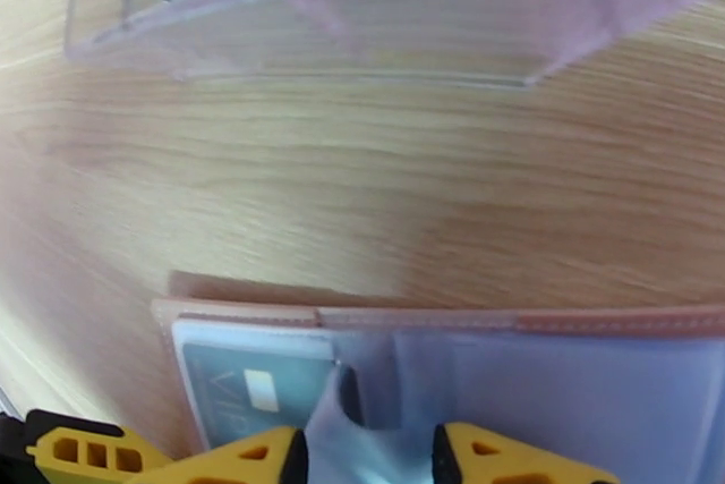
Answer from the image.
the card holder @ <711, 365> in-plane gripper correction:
62 millimetres right, 29 millimetres up
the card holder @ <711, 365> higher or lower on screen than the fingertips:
higher
